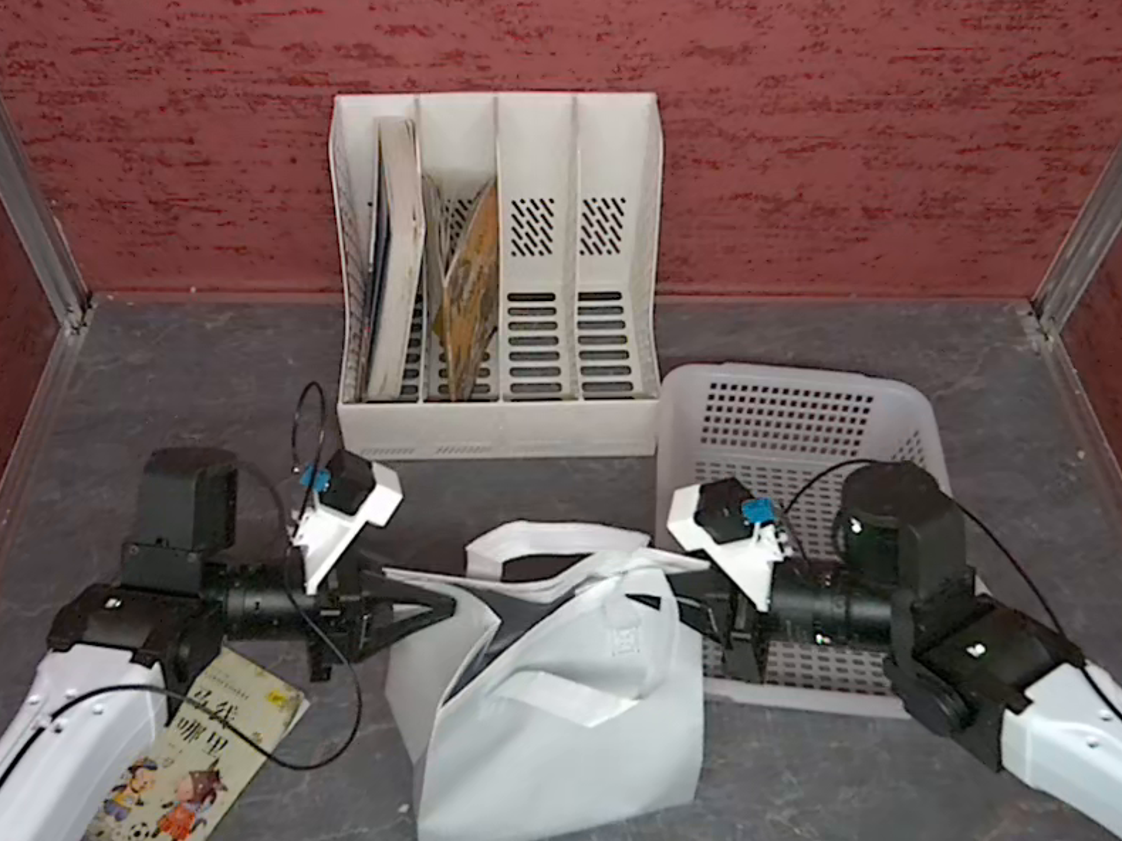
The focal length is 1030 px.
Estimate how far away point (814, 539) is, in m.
0.668
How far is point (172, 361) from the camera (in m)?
1.180
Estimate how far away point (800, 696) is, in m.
0.819
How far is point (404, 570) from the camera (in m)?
0.685
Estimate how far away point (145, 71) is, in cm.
103.0
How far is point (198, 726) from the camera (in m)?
0.897
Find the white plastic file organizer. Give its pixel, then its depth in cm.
(496, 254), 103.8 cm
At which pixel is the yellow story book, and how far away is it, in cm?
(463, 233), 97.0 cm
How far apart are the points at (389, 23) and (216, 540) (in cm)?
56.1
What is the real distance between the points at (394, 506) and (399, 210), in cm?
39.7
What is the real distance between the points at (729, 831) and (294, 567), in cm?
43.8
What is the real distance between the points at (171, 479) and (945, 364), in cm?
90.0
